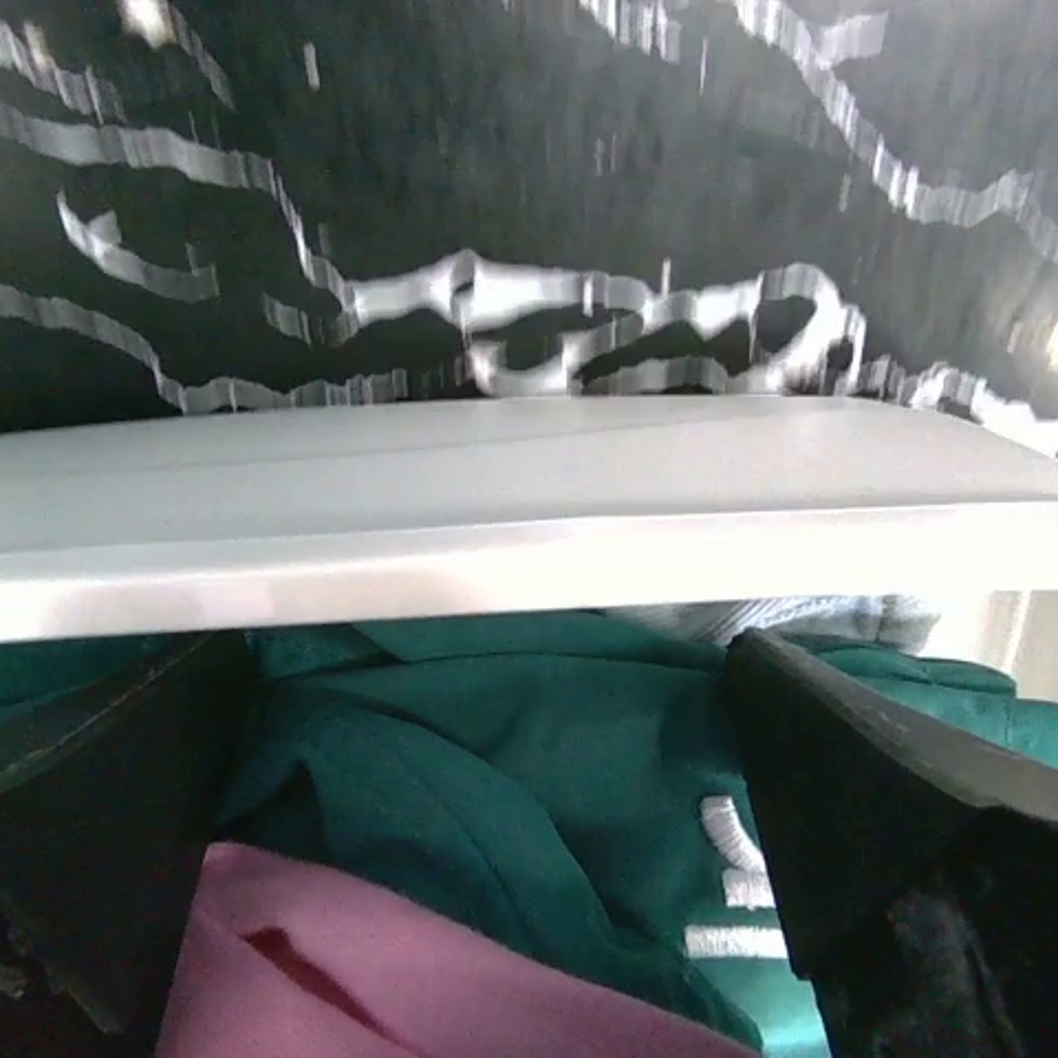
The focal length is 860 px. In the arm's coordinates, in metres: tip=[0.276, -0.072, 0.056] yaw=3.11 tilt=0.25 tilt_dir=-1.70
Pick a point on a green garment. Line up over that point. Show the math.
Green garment: at (514, 772)
Where the gripper would land: (483, 641)
Offset right in the image: about 0.006 m
Offset up in the image: about -0.019 m
Image right, in the arm's axes = (cos(yaw), sin(yaw)) = (cos(3.11), sin(3.11)) = (-1.000, 0.032)
Image up, in the arm's axes = (-sin(yaw), cos(yaw)) = (-0.032, -1.000)
Move = offset right * image right + offset up * image up = 0.006 * (-1.000, 0.032) + (-0.019) * (-0.032, -1.000) = (-0.005, 0.019) m
Goal = tip + move = (0.276, -0.072) + (-0.005, 0.019) = (0.271, -0.053) m
Distance to move = sqrt((-0.005)^2 + 0.019^2) = 0.01965 m
Lined up to begin with (within 0.02 m)? 0.01965 < 0.02, so yes
